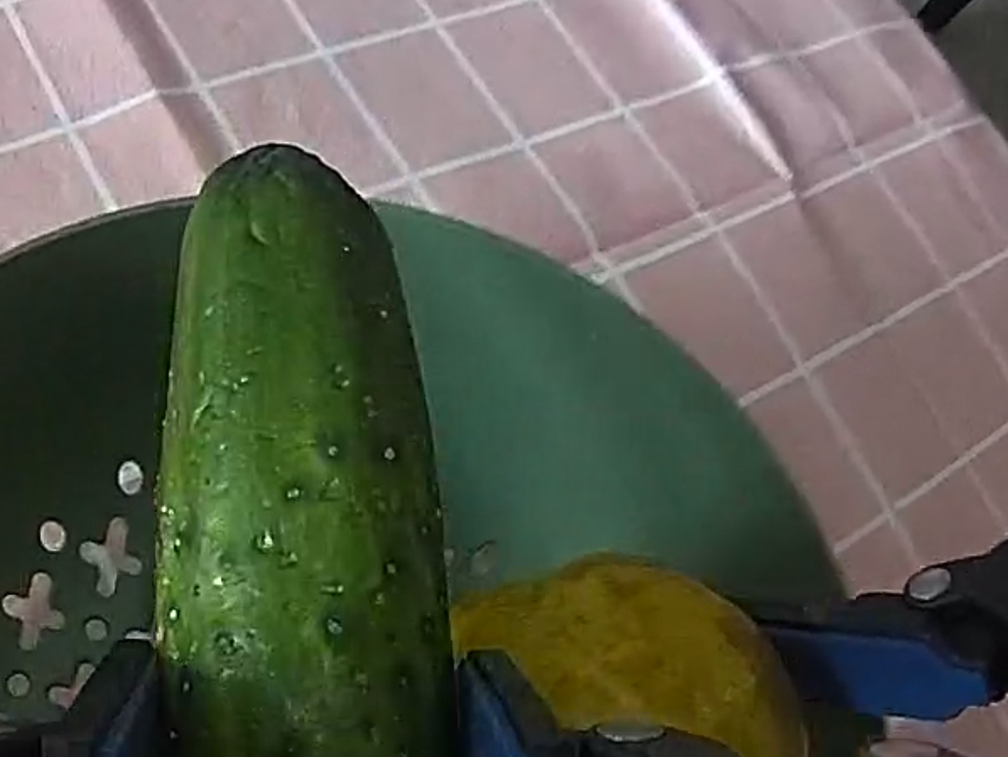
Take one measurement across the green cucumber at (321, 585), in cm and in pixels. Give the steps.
Actual size ≈ 3.3 cm
Opposite edges: (155, 595), (445, 579)
Size in pixels = √((445 - 155)² + (595 - 579)²) = 290 px
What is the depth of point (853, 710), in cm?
18.3
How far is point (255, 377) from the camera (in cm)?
14.6
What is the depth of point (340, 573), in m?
0.136
